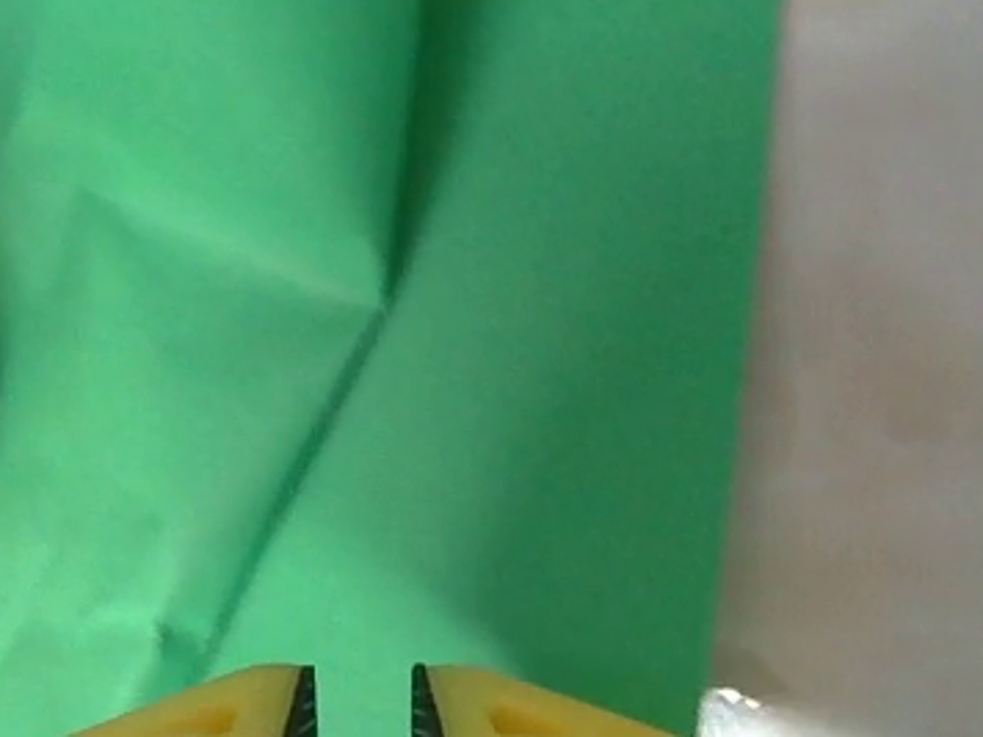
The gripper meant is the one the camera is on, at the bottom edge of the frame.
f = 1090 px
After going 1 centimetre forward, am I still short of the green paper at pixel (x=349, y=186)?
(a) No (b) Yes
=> (b)
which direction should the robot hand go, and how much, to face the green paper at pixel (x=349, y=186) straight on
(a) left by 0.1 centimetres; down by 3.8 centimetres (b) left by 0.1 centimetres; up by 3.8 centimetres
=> (b)
